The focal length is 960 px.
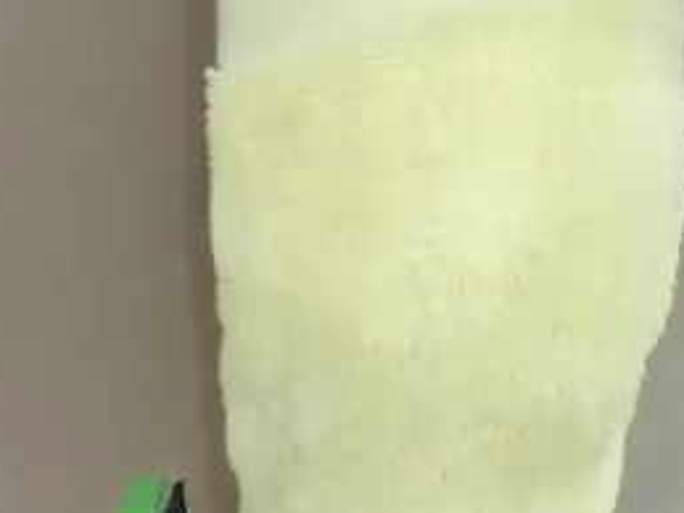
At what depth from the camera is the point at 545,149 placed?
13.4 centimetres

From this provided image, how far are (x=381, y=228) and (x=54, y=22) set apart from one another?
0.259 feet

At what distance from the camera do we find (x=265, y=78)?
0.14 meters

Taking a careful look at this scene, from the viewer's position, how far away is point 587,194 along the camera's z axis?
0.448ft

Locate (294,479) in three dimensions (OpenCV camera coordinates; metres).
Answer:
(-0.008, 0.037, 0.157)

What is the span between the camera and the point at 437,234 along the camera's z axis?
13.8 centimetres

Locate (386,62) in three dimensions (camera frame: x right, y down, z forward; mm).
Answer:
(6, -27, 132)

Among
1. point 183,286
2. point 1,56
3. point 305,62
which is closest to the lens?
point 305,62

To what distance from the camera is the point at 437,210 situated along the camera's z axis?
0.14 metres

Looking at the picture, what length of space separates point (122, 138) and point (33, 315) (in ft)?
0.13

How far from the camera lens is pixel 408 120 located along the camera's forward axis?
0.13 m

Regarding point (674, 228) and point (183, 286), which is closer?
point (674, 228)

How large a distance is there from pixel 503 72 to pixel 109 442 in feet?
0.38

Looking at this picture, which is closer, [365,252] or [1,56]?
[365,252]

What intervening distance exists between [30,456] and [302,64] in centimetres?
10.7

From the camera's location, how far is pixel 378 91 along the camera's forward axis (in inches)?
5.26

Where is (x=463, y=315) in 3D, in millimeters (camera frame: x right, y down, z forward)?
(18, 9, 141)

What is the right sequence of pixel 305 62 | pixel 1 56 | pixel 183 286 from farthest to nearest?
1. pixel 183 286
2. pixel 1 56
3. pixel 305 62

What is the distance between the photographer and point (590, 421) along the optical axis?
0.15 meters

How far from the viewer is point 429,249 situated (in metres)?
0.14

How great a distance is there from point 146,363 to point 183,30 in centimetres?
6.8

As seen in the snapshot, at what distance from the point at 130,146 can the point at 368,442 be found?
75mm

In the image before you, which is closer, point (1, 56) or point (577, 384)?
point (577, 384)
